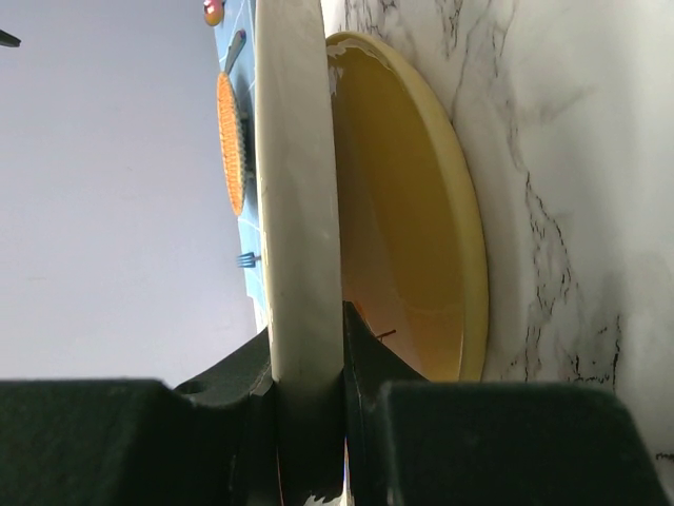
Q1. What's the along-axis gap between the gripper tips and the yellow plate located at (x=411, y=227)? In cm, please. Number only.
A1. 2.3

Q2. Could you tell me how far to the left or right the yellow plate located at (x=411, y=227) is from the fingers? In cm, please. Number only. Positive means right.
A2. 3.2

